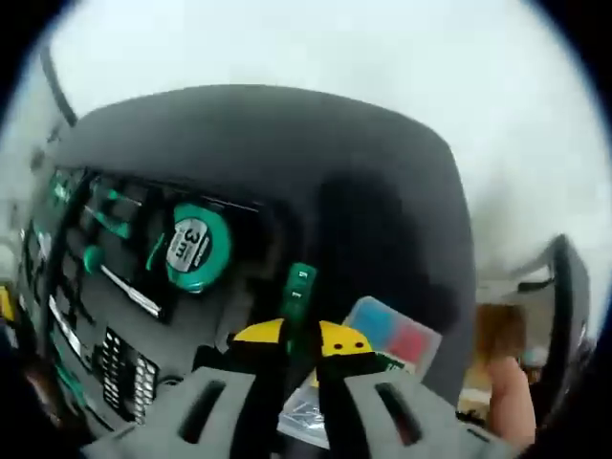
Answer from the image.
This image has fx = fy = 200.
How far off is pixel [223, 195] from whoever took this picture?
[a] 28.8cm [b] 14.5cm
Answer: b
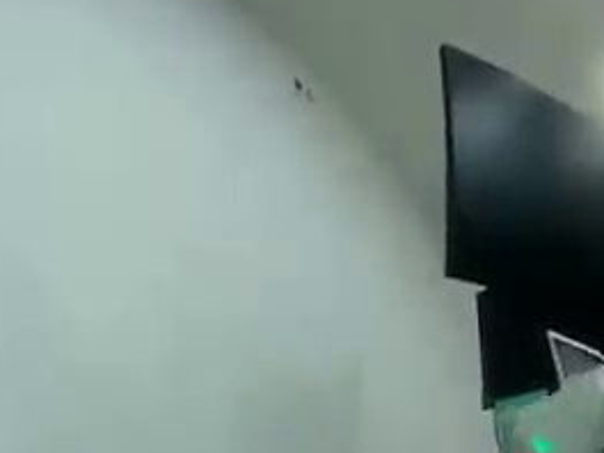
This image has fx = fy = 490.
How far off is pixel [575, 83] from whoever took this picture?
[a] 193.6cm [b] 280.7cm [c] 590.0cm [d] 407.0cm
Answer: a
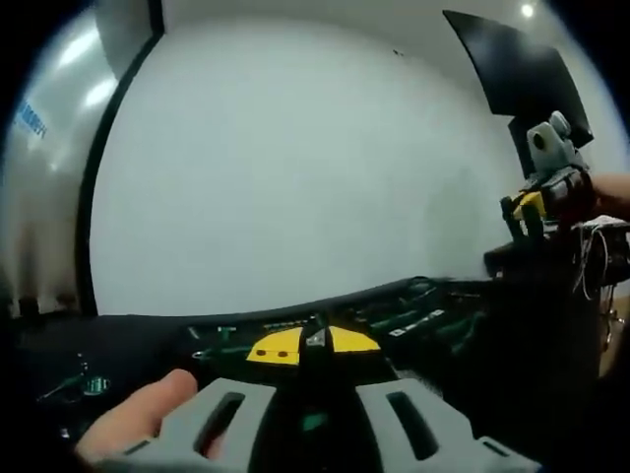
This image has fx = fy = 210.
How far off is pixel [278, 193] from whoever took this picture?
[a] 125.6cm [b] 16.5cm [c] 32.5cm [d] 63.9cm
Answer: d
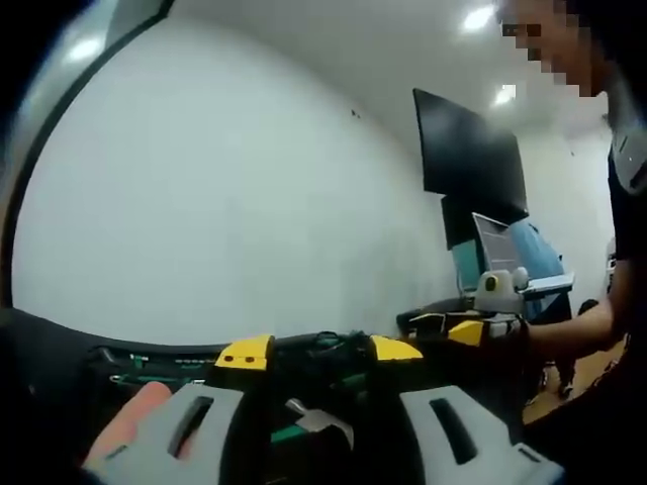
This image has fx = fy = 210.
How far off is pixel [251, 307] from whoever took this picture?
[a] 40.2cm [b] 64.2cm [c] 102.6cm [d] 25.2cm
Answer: b
